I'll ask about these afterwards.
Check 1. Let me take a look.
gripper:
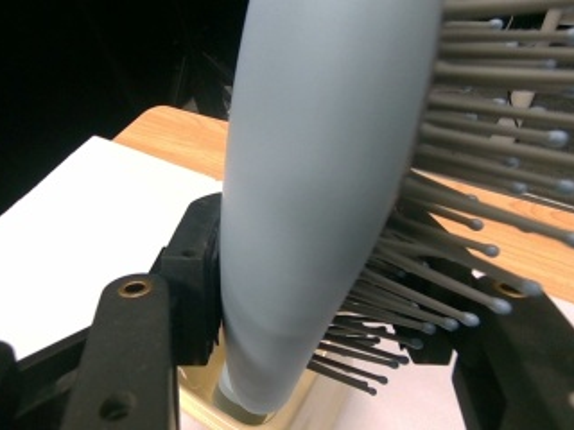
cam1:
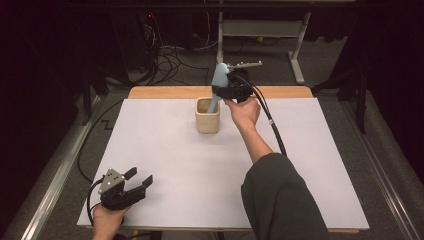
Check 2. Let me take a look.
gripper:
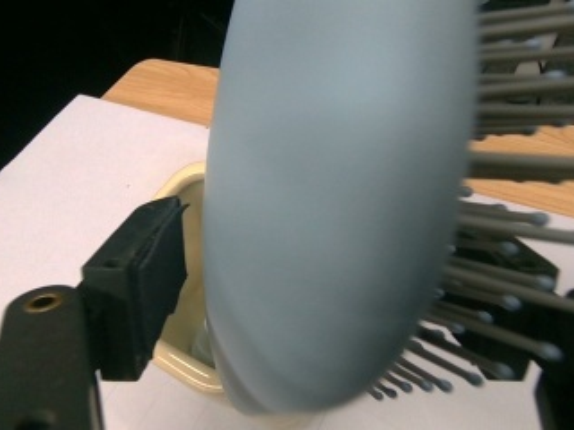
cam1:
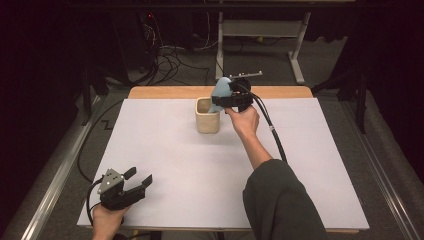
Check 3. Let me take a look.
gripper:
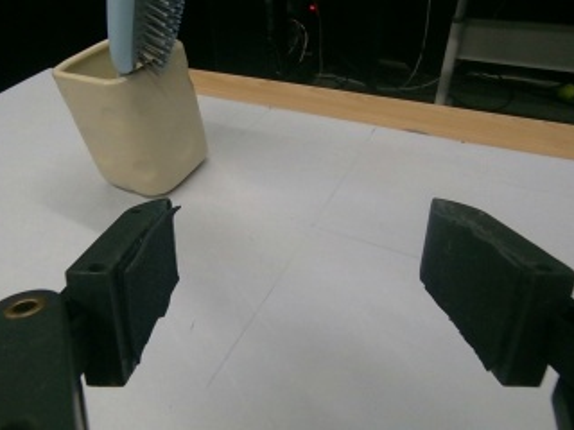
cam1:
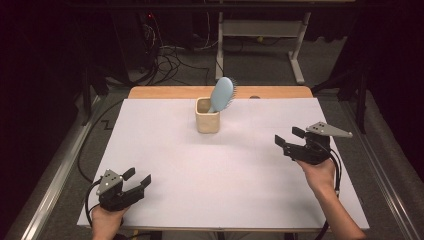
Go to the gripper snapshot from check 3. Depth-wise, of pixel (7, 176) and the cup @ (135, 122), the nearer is the cup @ (135, 122).
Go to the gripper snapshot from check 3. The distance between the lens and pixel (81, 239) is 12 inches.
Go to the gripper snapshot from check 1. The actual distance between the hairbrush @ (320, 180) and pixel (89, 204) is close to 16 inches.
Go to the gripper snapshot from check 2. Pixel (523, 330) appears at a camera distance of 3 inches.
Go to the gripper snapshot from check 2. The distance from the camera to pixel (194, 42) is 53 inches.
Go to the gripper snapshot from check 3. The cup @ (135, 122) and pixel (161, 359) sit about 6 inches from each other.
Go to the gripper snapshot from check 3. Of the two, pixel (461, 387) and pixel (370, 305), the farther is pixel (370, 305).
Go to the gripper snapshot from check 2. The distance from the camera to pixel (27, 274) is 12 inches.
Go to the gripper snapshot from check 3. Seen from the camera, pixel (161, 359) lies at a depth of 9 inches.
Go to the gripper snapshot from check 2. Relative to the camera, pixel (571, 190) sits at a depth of 10 inches.
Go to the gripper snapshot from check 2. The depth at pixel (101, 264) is 3 inches.
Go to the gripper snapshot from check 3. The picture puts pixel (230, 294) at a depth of 10 inches.
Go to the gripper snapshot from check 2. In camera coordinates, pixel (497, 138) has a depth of 12 inches.
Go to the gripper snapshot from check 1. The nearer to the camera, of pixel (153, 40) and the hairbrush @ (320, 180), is the hairbrush @ (320, 180).
